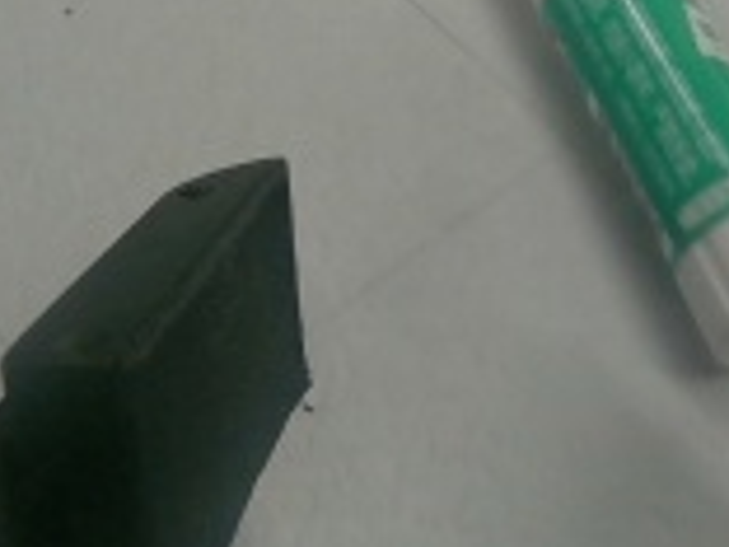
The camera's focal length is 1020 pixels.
Prompt: Say whether the spot at (282, 455) is located less than 0.06 m from the camera that shot this.
[1] Yes [2] No
Response: 2

Prompt: Tell me the distance between the camera and the spot at (460, 460).
[1] 0.51 m [2] 0.15 m [3] 0.28 m [4] 0.92 m
Response: 2

Prompt: The spot at (591, 376) is it farther from camera than the spot at (114, 357)?
[1] No [2] Yes
Response: 2

Prompt: The spot at (553, 446): more than 0.31 m from the lens or not?
[1] No [2] Yes
Response: 1

Prompt: From this vantage point, how far off is the spot at (614, 385)?
[1] 0.16 m [2] 0.31 m
Response: 1

Prompt: Guess how far the spot at (637, 451) is from the lens.
[1] 0.11 m [2] 0.08 m [3] 0.15 m
Response: 3

